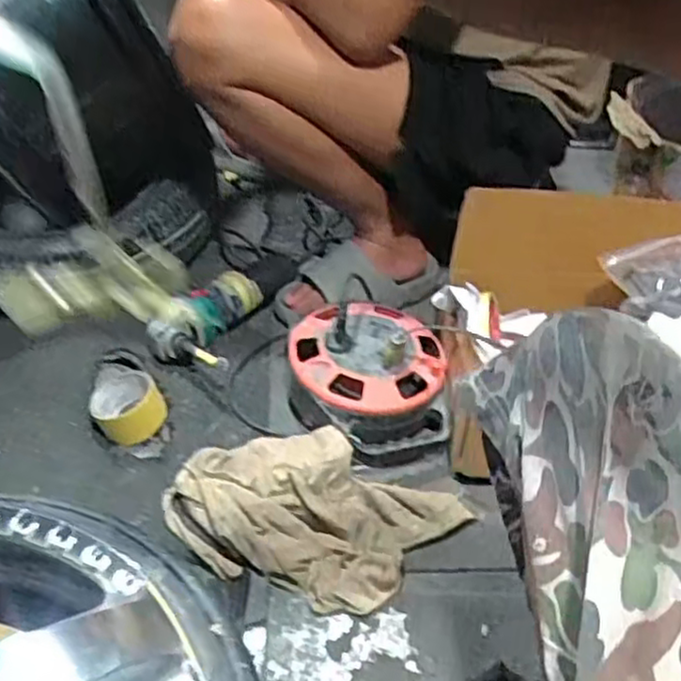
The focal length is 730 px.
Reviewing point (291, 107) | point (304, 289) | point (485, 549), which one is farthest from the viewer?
point (304, 289)

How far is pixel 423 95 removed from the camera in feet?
2.969

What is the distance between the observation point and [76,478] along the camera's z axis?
880 millimetres

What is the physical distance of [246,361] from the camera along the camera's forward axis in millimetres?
1029

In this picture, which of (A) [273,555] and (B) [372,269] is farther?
(B) [372,269]

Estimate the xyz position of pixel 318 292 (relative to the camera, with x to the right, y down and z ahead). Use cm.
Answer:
(-3.3, -7.3, 110.3)

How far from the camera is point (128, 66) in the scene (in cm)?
94.3

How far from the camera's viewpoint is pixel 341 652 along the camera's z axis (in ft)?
2.370

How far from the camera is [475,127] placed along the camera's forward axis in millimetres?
953

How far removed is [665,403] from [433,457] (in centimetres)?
50.3

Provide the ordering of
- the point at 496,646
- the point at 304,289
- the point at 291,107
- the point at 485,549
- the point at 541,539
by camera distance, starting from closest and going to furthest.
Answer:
the point at 541,539, the point at 496,646, the point at 485,549, the point at 291,107, the point at 304,289

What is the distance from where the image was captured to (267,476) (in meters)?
0.840

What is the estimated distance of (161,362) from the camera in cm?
102.5

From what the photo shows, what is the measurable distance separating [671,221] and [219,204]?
0.702 m

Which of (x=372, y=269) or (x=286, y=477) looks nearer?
(x=286, y=477)

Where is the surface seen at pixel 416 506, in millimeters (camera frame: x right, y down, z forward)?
(89, 195, 853)

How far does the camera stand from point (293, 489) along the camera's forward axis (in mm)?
829

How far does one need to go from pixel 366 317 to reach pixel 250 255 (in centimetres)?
33.5

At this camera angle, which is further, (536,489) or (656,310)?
(656,310)

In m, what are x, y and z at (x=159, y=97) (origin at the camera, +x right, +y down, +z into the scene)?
(-0.247, -0.332, 0.988)

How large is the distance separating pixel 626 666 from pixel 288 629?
43.9cm

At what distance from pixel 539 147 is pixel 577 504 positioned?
68.5 cm

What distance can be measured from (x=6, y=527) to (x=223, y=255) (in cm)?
70.8
